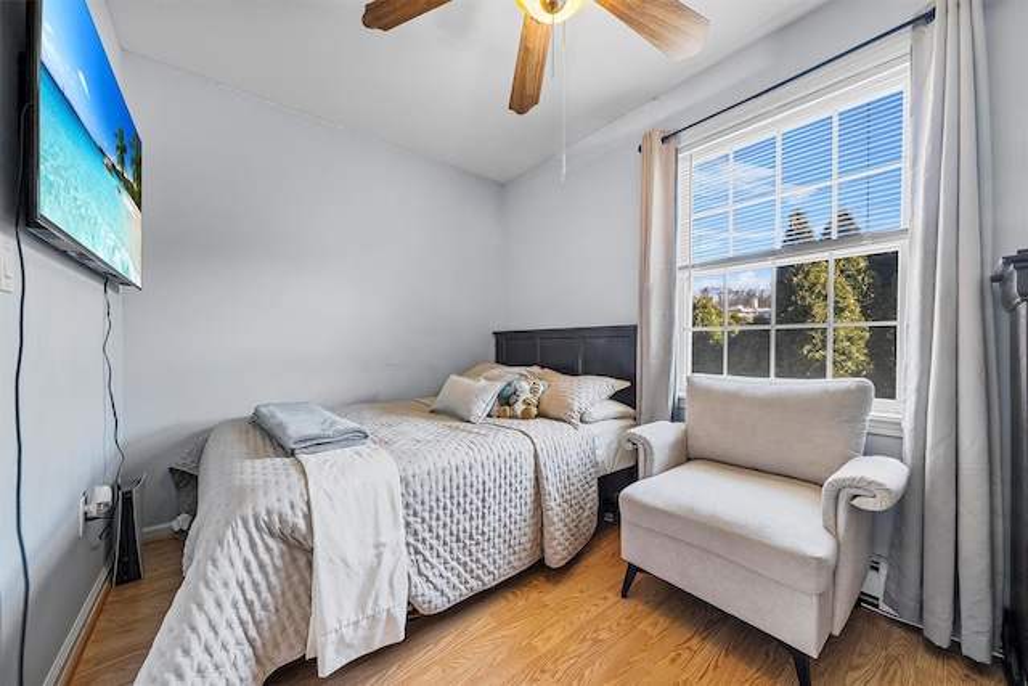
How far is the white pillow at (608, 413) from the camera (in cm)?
238.1
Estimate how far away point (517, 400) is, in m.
2.419
